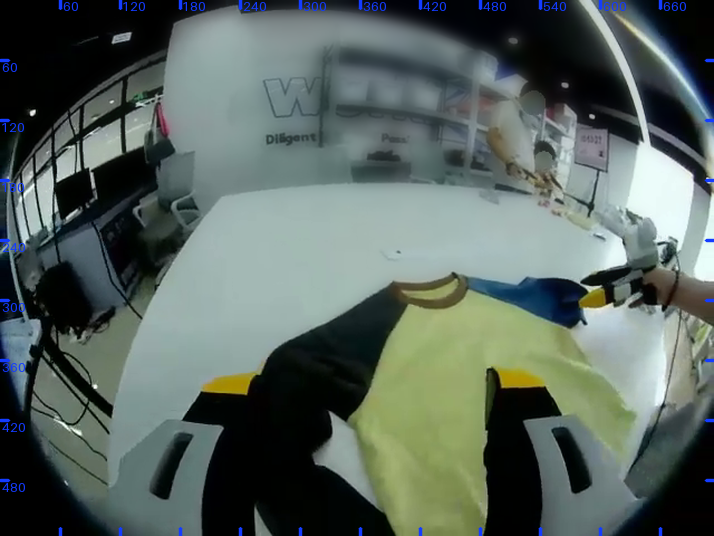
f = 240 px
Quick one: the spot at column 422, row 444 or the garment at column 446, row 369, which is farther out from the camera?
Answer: the garment at column 446, row 369
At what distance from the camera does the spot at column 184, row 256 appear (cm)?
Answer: about 41.7 cm
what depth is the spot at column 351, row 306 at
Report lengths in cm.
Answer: about 32.8 cm
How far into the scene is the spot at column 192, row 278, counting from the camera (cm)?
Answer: about 35.5 cm
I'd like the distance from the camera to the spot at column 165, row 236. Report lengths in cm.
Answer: about 114.6 cm
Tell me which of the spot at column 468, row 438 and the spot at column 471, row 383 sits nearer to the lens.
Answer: the spot at column 468, row 438
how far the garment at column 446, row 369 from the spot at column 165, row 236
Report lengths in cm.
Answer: about 169.0 cm
